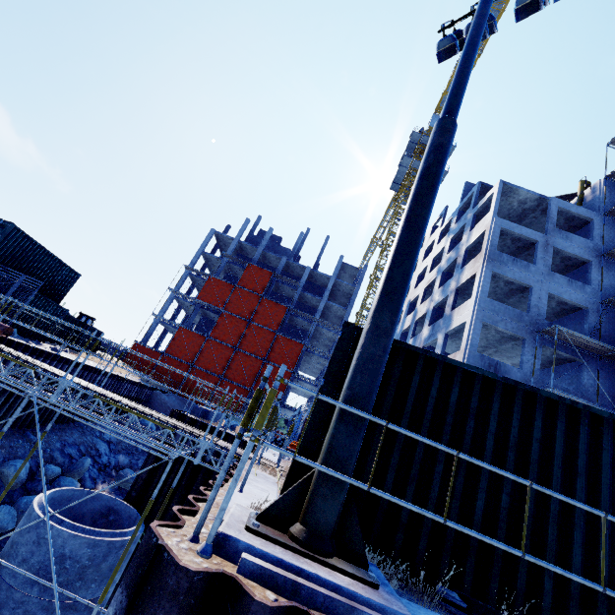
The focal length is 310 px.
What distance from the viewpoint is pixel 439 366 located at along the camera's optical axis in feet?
13.9

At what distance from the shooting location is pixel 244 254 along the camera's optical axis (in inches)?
2045

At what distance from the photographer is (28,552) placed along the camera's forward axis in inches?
335

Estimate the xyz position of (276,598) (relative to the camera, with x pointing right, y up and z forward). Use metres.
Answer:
(-0.20, -1.94, 2.09)

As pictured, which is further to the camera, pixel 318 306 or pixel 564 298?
pixel 318 306

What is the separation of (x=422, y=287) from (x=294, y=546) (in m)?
35.0

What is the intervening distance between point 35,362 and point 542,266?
2807cm

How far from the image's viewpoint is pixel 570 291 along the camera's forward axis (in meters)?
21.7

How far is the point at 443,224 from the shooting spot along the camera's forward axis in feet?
121

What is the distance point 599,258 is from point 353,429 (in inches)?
1155

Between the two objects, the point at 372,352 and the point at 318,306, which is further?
the point at 318,306

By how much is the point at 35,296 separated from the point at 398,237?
22.5 metres

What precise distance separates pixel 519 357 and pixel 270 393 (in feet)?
88.1

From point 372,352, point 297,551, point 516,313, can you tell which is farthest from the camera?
point 516,313

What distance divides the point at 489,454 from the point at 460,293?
25.1 meters

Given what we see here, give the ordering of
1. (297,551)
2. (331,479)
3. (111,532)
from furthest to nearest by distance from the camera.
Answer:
(111,532) > (331,479) > (297,551)

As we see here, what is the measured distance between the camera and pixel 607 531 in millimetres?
3402

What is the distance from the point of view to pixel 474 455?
3805mm

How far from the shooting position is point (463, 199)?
3277 centimetres

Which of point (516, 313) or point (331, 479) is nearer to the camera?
point (331, 479)

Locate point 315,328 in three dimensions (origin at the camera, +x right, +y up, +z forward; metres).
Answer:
(1.12, -3.03, 45.92)

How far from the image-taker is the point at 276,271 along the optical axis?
4711cm

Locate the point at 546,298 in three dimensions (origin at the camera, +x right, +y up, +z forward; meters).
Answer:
(16.23, 0.59, 21.33)
